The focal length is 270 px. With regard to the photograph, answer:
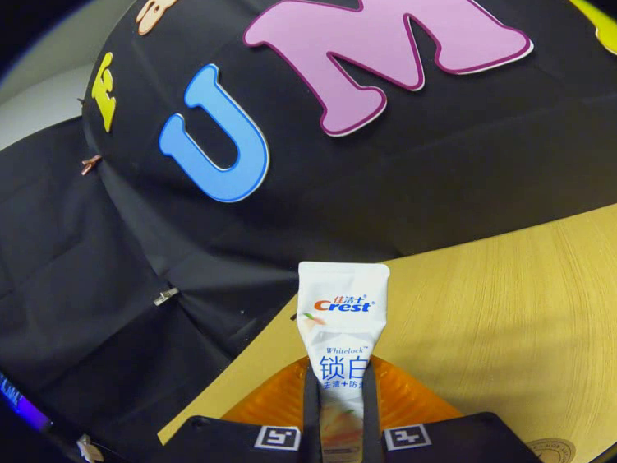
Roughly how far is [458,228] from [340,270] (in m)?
0.42

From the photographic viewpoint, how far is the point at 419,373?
0.27 meters

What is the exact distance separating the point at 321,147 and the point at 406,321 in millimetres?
374

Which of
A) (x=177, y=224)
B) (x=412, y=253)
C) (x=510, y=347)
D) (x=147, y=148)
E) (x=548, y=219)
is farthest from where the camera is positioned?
(x=177, y=224)

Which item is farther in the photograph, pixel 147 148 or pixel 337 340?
pixel 147 148

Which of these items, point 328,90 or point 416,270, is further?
point 416,270

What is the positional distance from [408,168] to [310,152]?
18.4 centimetres

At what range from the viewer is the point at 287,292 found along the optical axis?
80.7 cm

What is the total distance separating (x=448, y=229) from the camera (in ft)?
1.52

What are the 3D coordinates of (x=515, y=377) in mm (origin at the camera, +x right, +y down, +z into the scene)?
(215, 173, 171)

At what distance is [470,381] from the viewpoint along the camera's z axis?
0.689 ft

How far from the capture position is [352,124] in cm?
40.1

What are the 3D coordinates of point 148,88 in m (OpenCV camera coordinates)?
(-0.424, -0.422, 0.491)

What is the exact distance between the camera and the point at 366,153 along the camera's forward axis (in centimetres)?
43.1

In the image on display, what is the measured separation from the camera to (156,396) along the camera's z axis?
72.7cm

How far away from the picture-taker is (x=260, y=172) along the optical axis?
55.0 cm

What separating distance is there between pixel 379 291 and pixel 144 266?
3.393 feet

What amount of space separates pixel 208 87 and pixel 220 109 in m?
0.07

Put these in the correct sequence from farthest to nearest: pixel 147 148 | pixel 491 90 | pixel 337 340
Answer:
pixel 147 148 > pixel 491 90 > pixel 337 340

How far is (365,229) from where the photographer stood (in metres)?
0.56

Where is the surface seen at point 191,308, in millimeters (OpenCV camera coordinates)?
(-462, 334, 919)

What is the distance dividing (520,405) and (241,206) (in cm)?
67.3

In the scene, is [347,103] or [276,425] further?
[347,103]
